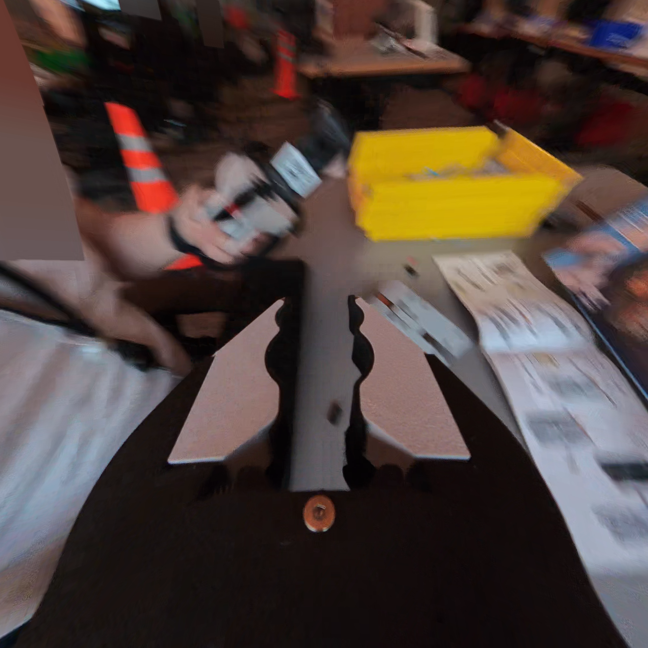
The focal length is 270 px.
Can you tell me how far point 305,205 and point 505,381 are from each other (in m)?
0.46

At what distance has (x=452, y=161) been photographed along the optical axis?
549 millimetres

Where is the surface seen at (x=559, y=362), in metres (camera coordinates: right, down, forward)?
(0.249, 0.041, 0.288)

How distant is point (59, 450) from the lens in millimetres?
222

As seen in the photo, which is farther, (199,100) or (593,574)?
(199,100)

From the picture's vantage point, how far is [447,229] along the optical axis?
0.45 m

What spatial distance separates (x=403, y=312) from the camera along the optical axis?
0.998 feet

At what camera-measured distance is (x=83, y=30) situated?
73.36 inches

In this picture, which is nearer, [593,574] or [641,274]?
[593,574]

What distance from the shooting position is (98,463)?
24.1 cm

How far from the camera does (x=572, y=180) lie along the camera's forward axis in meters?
0.38

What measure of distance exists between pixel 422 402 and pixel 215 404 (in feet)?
0.19

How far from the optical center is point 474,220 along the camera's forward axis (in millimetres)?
431

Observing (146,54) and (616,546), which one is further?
(146,54)

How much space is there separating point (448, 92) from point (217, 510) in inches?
215.46

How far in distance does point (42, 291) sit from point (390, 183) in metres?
0.40

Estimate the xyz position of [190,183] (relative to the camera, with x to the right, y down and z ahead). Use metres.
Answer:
(-1.149, -1.210, 2.334)

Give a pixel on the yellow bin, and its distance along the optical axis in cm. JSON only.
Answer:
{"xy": [452, 207], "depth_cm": 40.9}
